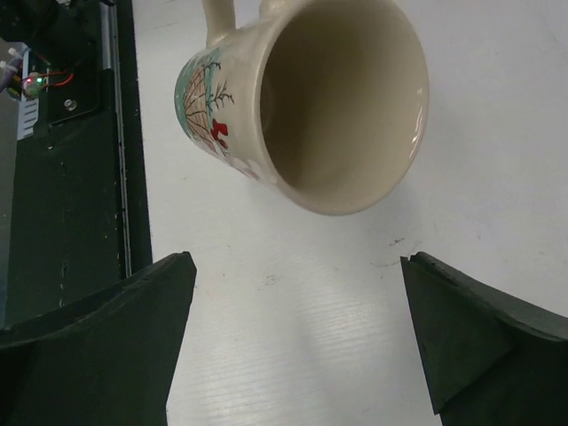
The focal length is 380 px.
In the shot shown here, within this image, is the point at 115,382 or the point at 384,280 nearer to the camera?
the point at 115,382

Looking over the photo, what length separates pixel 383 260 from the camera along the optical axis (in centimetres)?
33.2

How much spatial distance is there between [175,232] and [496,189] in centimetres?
30.7

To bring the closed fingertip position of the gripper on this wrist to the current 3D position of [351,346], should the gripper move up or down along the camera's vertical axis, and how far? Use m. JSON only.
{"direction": "down", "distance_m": 0.094}

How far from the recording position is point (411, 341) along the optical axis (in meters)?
0.306

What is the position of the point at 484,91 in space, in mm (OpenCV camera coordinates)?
(196, -119, 364)

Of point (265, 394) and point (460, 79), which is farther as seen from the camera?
point (460, 79)

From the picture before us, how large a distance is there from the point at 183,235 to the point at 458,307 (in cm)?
32.1

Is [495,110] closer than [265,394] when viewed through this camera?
No

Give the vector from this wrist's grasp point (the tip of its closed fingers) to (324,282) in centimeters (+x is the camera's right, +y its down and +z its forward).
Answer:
(3.2, 4.4, 18.8)

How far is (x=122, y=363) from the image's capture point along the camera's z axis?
92mm

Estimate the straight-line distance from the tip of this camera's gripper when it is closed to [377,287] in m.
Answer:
0.198

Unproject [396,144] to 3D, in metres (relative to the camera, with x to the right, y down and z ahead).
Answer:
(0.048, -0.030, 0.163)

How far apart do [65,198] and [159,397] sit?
38.5 centimetres

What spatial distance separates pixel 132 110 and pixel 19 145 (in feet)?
0.493

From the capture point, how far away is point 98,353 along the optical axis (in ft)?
0.269

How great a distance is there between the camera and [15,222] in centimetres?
43.5

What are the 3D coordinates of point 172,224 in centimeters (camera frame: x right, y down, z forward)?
(-11.4, 1.2, 38.9)

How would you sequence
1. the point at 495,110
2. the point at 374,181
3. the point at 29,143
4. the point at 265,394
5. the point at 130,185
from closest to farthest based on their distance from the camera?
1. the point at 374,181
2. the point at 265,394
3. the point at 495,110
4. the point at 130,185
5. the point at 29,143

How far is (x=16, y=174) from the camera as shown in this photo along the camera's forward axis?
1.506ft

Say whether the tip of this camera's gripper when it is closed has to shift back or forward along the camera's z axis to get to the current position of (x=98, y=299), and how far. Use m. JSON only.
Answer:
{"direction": "back", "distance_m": 0.052}

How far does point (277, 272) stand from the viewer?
350 mm

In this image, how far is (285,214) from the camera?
36.7 cm

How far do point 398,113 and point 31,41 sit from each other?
1.537 feet

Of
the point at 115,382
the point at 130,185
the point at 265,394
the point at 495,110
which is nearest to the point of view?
the point at 115,382

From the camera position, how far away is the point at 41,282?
1.314 ft

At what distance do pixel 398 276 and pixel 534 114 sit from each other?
0.202 m
